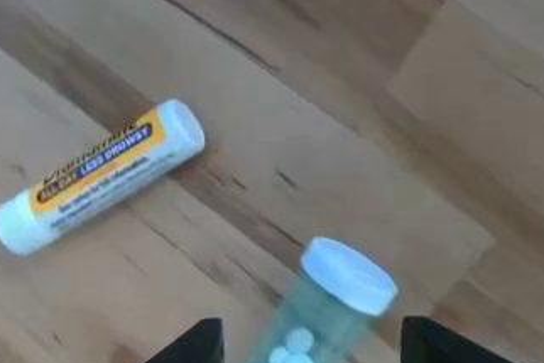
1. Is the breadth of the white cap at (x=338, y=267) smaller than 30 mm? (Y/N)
Y
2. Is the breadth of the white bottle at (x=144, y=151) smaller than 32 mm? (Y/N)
Y
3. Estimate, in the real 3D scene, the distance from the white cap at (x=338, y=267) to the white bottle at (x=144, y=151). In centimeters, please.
6 cm
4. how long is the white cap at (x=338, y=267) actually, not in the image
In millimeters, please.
27 mm
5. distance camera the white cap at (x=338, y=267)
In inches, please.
6 in
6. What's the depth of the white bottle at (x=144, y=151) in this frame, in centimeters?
16 cm
